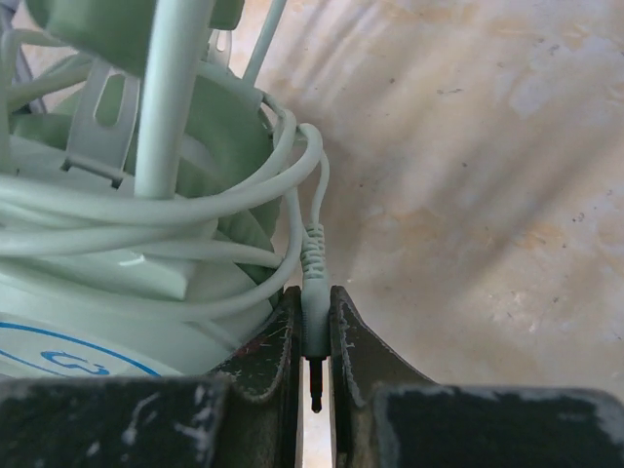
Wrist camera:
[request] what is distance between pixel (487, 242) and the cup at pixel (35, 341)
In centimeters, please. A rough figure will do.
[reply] approximately 15 centimeters
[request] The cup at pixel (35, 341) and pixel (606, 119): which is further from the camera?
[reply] pixel (606, 119)
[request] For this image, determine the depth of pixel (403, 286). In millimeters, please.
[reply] approximately 178 millimeters
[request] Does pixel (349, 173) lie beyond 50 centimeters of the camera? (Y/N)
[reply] N
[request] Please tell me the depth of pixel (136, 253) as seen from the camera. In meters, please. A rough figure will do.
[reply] approximately 0.08 meters
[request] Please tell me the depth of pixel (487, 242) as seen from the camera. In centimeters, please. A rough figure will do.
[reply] approximately 16 centimeters
